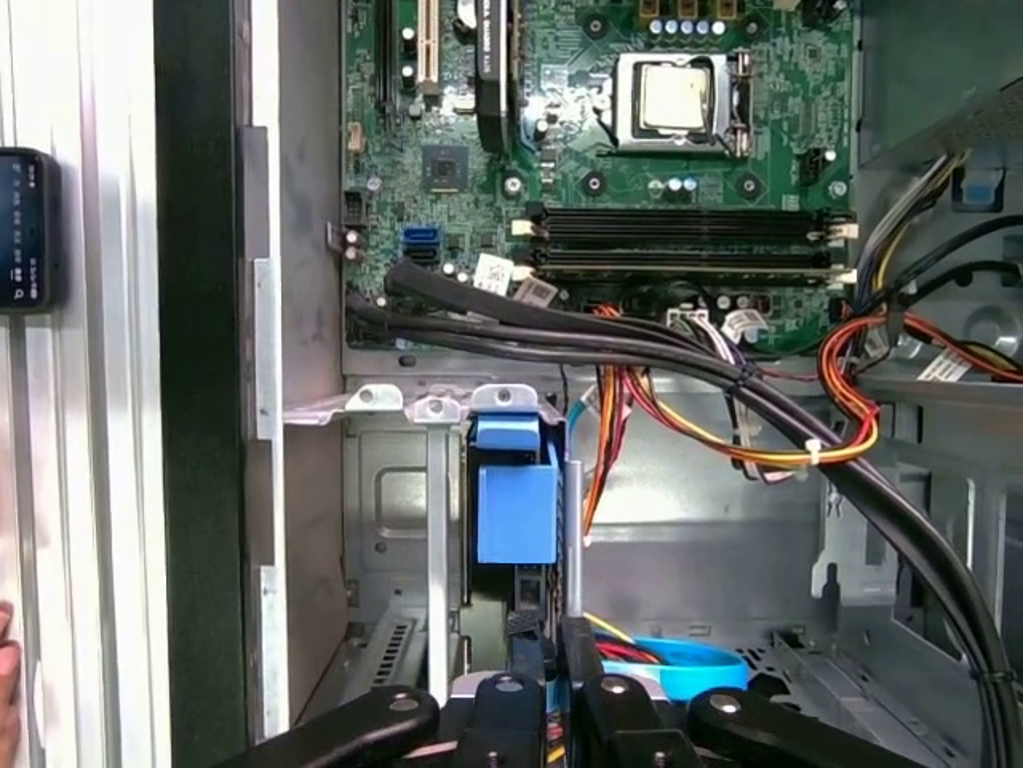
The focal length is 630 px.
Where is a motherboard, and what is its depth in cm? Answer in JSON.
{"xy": [641, 156], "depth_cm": 30.2}
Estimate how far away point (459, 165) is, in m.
0.300
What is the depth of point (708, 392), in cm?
32.4
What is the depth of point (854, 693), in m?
0.278
